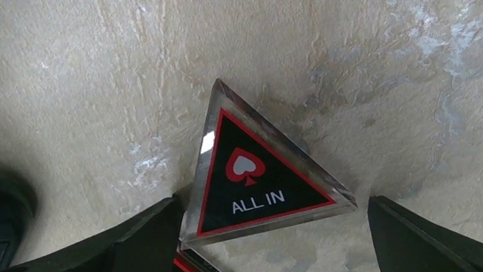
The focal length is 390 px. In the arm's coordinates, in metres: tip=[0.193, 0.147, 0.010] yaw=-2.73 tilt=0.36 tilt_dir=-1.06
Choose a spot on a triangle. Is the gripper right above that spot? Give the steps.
Triangle: at (262, 190)
Going straight down, the gripper lands at: (275, 203)
Error right in the picture ~ -0.004 m
Error up in the picture ~ 0.007 m
Picture right, in the arm's axes = (cos(yaw), sin(yaw)) = (cos(-2.73), sin(-2.73)) = (-0.916, -0.400)
Picture up, in the arm's axes = (-sin(yaw), cos(yaw)) = (0.400, -0.916)
Move = error right * picture right + error up * picture up = -0.004 * (-0.916, -0.400) + 0.007 * (0.400, -0.916) = (0.006, -0.005) m
Goal = tip + move = (0.193, 0.147) + (0.006, -0.005) = (0.199, 0.142) m
Length of the move = sqrt(0.006**2 + (-0.005)**2) = 0.008 m
Lined up (within 0.02 m)? 0.008 < 0.02, so yes
